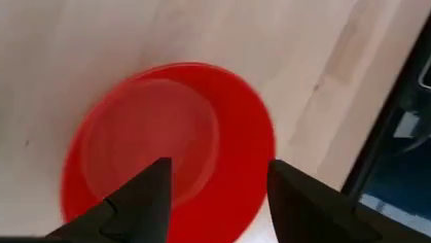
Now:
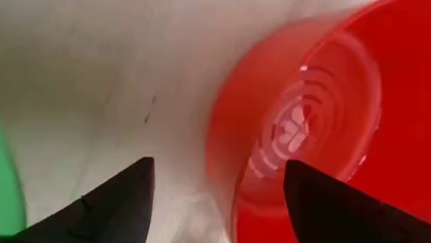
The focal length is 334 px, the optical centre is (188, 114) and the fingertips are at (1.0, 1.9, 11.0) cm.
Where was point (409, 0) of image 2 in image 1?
[200, 68]
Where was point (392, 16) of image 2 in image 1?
[198, 77]
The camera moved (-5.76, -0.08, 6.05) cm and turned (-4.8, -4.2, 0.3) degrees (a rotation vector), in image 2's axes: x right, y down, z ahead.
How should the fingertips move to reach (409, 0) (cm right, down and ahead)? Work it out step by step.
In image 1: (200, 68)
Lens distortion: small
Without the rotation = (200, 68) rotated by (4.8, 4.2, -0.3) degrees = (225, 39)
Shift in x = 225 − 409 = -184 px
Pixels from centre = 225 − 188 = 37 px
Depth = (focal length × move right − pixels from centre × move ahead) / shift = (334 × (-5.76) − 37 × 6.05) / (-184) = (-1923.84 − 223.85) / (-184) = -2147.69 / (-184) = 11.7 cm
Right of the camera = (x − centre x) × depth / focal length = (409 − 188) × 11.7 / 334 = 7.7 cm
Down from the camera = (y − centre y) × depth / focal length = (0 − 114) × 11.7 / 334 = -4.0 cm
From the fingertips = (right, down, depth) − fingertips = (7.7, -4.0, 11.7) − (1.0, 1.9, 11.0) = (6.7, -5.9, 0.7) cm
Between the fingers? no
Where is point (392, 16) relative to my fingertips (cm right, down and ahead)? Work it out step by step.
In image 1: (198, 77)
Lens distortion: small
Without the rotation = (198, 77) rotated by (4.8, 4.2, -0.3) degrees = (223, 48)
Shift in x = 223 − 392 = -169 px
Pixels from centre = 223 − 188 = 35 px
Depth = (focal length × move right − pixels from centre × move ahead) / shift = (334 × (-5.76) − 35 × 6.05) / (-169) = (-1923.84 − 211.75) / (-169) = -2135.59 / (-169) = 12.6 cm
Right of the camera = (x − centre x) × depth / focal length = (392 − 188) × 12.6 / 334 = 7.7 cm
Down from the camera = (y − centre y) × depth / focal length = (16 − 114) × 12.6 / 334 = -3.7 cm
From the fingertips = (right, down, depth) − fingertips = (7.7, -3.7, 12.6) − (1.0, 1.9, 11.0) = (6.7, -5.6, 1.6) cm
Between the fingers? no
